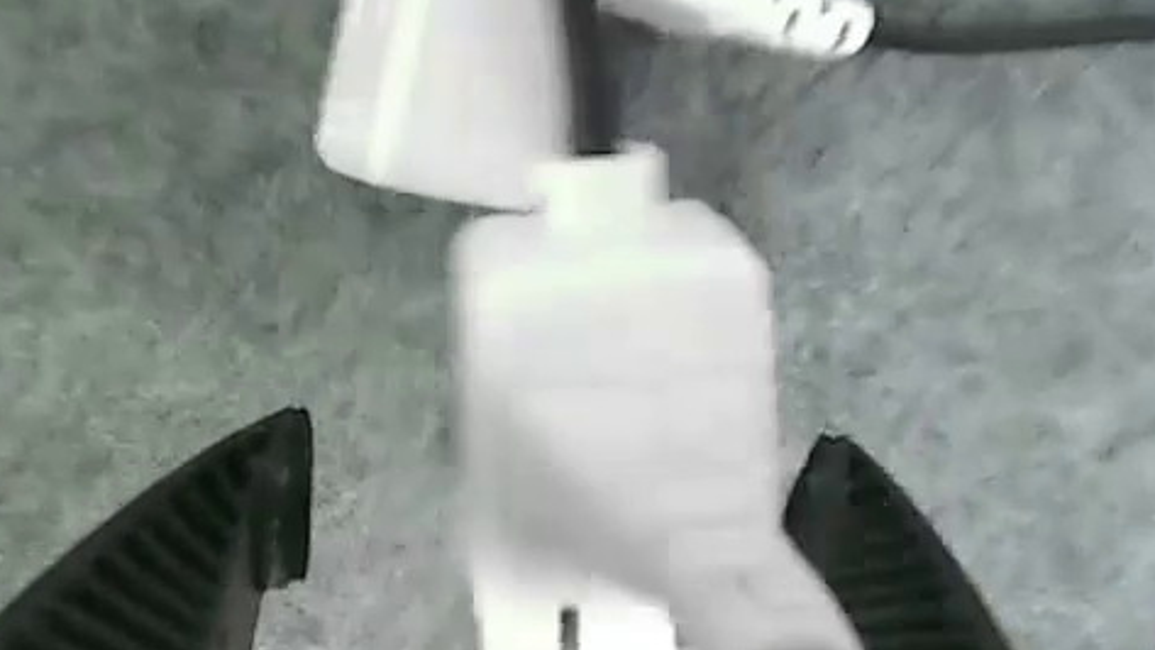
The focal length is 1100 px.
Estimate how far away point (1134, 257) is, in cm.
15.3
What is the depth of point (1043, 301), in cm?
15.2
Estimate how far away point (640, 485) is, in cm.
11.1
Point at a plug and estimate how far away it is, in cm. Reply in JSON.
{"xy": [616, 326], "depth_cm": 10.9}
